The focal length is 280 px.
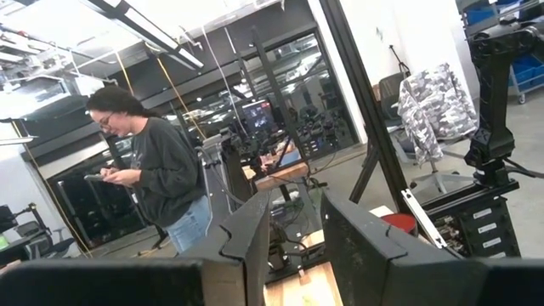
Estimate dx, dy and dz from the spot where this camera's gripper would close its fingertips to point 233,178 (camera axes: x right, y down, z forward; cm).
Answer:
(-10.4, 3.5, 53.2)

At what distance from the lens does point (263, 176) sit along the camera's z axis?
2.156 m

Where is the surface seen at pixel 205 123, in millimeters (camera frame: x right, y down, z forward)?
(-1171, -550, 4714)

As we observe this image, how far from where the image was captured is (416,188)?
9.036ft

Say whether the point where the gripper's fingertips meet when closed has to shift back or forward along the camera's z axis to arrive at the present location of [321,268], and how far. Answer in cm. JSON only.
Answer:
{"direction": "forward", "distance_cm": 60.6}

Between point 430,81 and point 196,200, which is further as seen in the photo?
point 430,81

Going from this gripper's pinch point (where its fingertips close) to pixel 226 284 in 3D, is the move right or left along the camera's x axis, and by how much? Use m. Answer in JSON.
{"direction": "left", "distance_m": 0.018}

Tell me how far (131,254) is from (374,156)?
4.839m

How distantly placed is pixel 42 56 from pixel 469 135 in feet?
16.024

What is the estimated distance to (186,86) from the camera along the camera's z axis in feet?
15.212

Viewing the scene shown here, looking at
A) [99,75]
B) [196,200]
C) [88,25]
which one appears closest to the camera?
[196,200]

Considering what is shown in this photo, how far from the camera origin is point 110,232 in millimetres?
4887

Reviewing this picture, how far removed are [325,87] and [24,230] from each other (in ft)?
16.861

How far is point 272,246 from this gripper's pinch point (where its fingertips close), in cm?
68.0

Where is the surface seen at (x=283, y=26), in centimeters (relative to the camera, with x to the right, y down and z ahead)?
(16.8, -222.1, 472.0)

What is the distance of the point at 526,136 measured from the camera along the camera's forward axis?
9.682 ft

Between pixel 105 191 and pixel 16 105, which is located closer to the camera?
pixel 16 105

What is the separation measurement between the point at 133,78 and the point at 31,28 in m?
1.594

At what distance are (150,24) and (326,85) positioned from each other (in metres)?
3.246

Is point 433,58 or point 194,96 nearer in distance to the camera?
point 433,58

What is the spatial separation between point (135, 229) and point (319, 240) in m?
4.997

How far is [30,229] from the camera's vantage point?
3952 millimetres

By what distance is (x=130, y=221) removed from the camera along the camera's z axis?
493.7cm

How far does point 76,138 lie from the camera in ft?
15.482

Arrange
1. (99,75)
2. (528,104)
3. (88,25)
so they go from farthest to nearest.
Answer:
1. (99,75)
2. (528,104)
3. (88,25)

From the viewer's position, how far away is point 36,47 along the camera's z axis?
330.0cm

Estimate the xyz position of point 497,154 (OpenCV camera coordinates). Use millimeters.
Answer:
(569, -4, 691)
